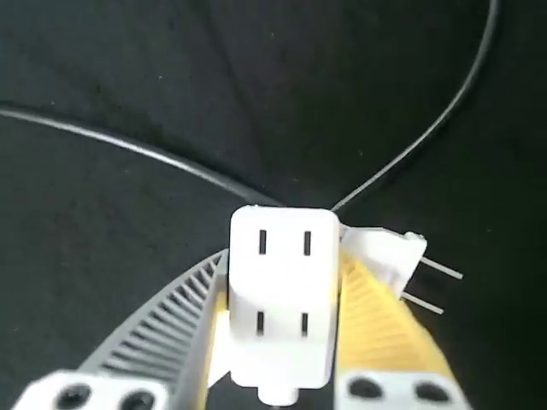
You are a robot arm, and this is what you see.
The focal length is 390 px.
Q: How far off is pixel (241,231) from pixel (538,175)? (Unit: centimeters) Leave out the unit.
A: 9.8
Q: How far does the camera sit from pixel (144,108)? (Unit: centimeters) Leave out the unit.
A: 14.3
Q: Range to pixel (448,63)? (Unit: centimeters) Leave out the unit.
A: 12.4
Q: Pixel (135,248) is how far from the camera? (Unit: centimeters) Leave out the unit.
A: 15.1
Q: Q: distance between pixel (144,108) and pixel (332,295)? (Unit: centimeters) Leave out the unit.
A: 9.4
